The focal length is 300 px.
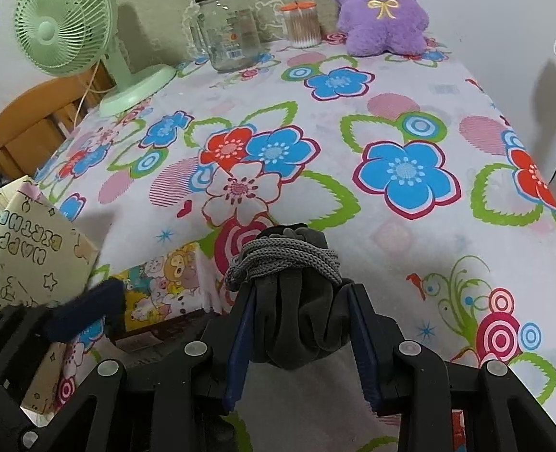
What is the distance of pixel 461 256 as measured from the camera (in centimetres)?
15.3

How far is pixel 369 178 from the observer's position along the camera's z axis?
209 millimetres

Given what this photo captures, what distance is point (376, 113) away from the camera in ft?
0.852

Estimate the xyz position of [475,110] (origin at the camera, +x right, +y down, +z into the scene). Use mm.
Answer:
(199, -117, 236)

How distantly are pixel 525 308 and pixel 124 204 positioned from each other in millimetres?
333

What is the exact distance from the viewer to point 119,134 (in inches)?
15.19

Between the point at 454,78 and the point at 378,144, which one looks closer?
the point at 378,144

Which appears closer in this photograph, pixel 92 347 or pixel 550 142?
pixel 92 347

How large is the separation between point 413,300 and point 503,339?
2.30 inches

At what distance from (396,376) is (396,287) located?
9.2cm

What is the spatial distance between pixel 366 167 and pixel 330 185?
1.32 inches

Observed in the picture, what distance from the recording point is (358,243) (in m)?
0.178

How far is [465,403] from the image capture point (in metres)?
0.060

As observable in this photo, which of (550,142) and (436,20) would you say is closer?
(436,20)

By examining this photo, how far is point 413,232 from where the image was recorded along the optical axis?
172 mm

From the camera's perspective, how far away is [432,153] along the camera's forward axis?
211 millimetres

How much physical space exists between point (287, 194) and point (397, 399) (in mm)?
171

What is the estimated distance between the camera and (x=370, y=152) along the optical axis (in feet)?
0.746

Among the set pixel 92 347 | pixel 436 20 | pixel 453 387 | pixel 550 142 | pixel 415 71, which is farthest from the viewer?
pixel 550 142

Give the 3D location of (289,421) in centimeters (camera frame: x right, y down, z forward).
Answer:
(0.4, 9.7, 12.4)

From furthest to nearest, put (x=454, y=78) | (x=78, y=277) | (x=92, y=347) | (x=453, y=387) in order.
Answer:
1. (x=454, y=78)
2. (x=78, y=277)
3. (x=92, y=347)
4. (x=453, y=387)

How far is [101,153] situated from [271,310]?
0.386 meters

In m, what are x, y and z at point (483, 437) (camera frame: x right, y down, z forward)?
(0.049, 0.053, 0.045)
